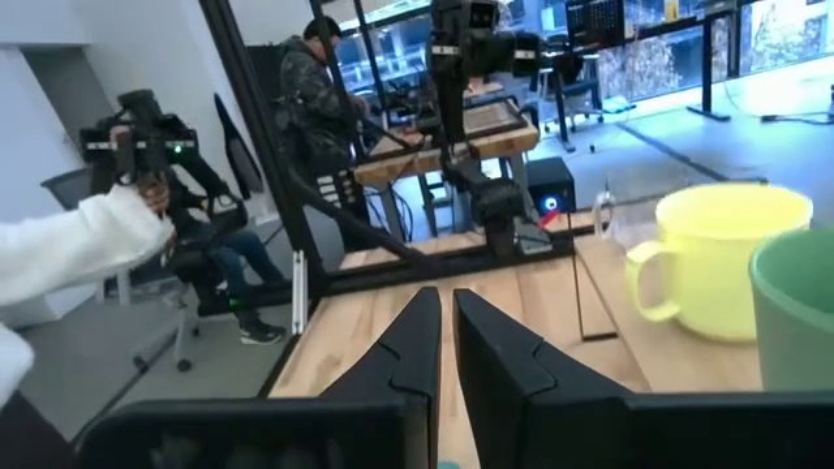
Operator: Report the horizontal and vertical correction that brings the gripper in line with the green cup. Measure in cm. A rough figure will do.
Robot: Roughly 13cm right and 2cm down.
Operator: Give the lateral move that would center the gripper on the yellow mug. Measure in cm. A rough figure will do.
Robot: Probably 18cm right.
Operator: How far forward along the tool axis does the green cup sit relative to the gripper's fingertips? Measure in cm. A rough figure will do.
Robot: Something like 4cm.
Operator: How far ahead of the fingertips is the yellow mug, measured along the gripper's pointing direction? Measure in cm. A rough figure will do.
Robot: 15cm along the approach axis.
